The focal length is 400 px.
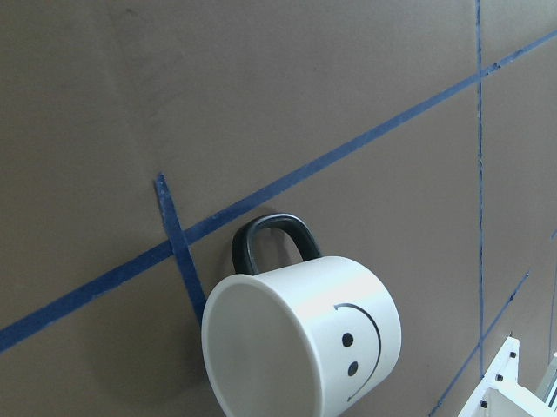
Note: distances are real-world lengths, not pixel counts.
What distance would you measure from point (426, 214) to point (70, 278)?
0.340 metres

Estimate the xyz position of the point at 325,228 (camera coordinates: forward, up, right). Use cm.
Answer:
(31.2, -1.4, 3.7)

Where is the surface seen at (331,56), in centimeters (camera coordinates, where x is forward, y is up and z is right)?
(28.4, 10.8, 3.7)

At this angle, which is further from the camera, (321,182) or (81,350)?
(321,182)

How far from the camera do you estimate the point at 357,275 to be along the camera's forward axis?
234 mm

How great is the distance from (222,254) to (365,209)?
147 mm

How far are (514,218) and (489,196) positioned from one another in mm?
120

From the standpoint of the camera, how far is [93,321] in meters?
0.200

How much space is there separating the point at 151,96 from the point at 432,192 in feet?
1.036

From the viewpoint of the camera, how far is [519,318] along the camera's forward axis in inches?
28.04

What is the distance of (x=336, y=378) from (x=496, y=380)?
0.579 m

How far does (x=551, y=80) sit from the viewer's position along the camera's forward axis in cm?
62.3

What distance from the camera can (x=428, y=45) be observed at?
36.8 cm

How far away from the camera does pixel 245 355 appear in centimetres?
21.9

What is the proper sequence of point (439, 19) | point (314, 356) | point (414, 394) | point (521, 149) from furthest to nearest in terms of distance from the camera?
point (521, 149), point (414, 394), point (439, 19), point (314, 356)

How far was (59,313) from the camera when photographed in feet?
0.618

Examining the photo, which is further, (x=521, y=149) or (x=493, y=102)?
(x=521, y=149)

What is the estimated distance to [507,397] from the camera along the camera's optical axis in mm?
612

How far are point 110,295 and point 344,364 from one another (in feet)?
0.398

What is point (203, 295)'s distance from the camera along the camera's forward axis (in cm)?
24.3

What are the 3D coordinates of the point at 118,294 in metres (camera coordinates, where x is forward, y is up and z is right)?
(0.206, -0.043, -0.082)

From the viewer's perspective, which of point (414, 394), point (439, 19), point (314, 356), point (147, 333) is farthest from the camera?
point (414, 394)
